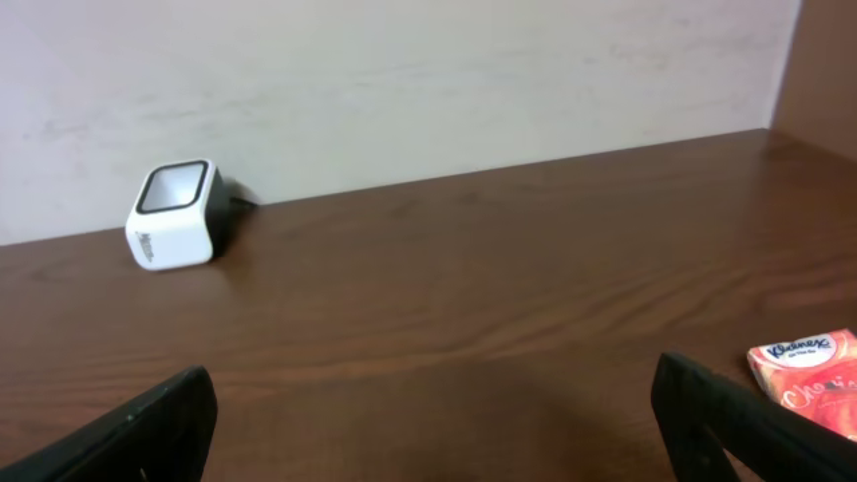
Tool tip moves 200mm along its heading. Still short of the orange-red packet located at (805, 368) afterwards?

No.

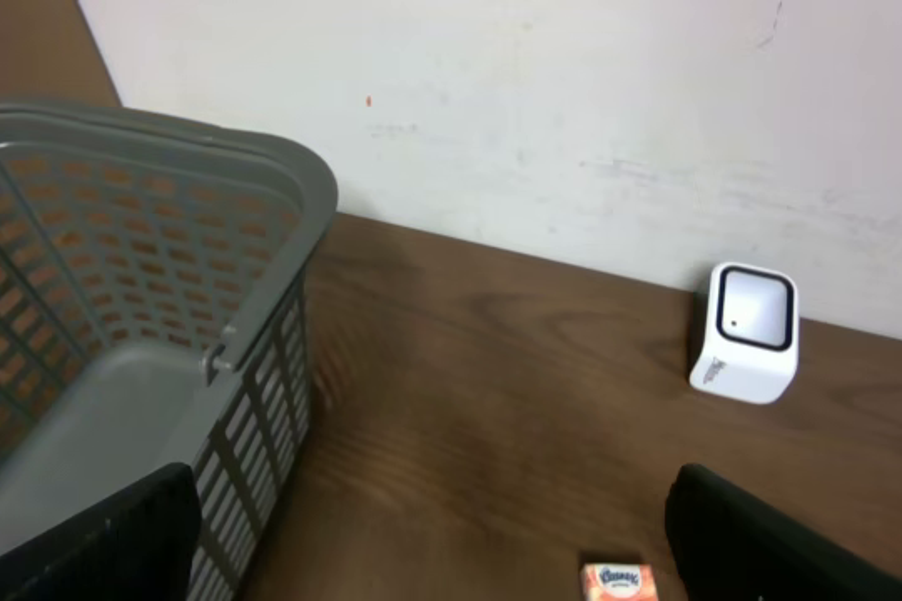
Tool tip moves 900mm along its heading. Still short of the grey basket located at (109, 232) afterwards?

No.

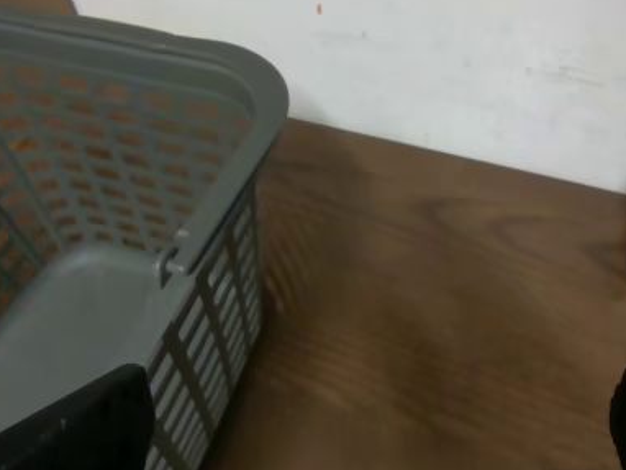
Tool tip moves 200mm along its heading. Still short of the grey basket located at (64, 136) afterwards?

Yes.

